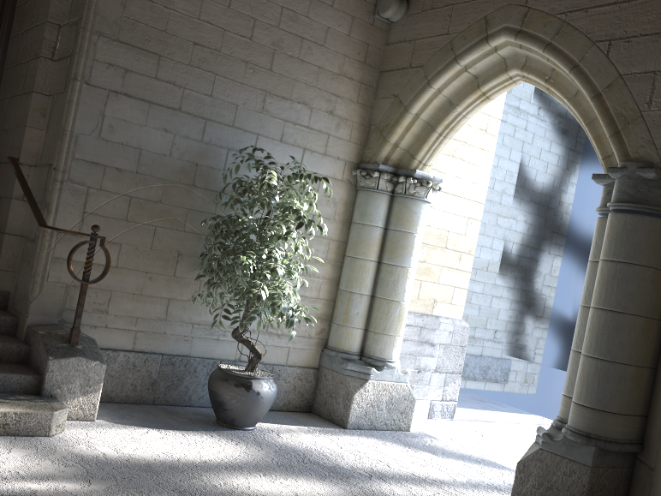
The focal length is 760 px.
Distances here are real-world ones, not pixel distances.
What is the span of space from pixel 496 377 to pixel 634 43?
6175 millimetres

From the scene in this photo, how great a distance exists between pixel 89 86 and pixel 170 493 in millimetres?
2215

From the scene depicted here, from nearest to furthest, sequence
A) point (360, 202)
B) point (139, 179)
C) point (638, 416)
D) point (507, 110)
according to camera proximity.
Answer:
point (638, 416)
point (139, 179)
point (360, 202)
point (507, 110)

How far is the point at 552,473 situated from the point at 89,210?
273 centimetres

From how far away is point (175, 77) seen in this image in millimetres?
4314

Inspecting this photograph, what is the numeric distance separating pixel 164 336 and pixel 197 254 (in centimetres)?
52

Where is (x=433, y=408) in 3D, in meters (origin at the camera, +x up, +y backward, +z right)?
(-1.23, -5.87, 0.79)

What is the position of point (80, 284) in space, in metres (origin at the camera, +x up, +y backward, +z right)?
(-0.20, -4.09, -1.37)

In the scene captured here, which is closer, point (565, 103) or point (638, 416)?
point (638, 416)

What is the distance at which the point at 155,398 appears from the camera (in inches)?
174

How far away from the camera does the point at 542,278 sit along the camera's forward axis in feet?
20.3

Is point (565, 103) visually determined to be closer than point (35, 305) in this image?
No

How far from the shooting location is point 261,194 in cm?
441

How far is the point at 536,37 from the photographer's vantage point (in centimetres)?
426

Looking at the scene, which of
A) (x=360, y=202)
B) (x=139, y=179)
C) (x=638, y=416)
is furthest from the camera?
(x=360, y=202)

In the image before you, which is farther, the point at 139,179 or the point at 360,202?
the point at 360,202

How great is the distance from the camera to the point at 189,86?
4.37 m

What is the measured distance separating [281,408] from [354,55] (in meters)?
2.40

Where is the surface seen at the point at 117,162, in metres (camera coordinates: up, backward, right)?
(0.47, -4.15, -1.18)

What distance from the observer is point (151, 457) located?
3376 mm

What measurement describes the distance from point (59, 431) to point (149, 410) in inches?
33.3

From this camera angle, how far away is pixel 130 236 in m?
4.24

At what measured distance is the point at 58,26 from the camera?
4259 mm
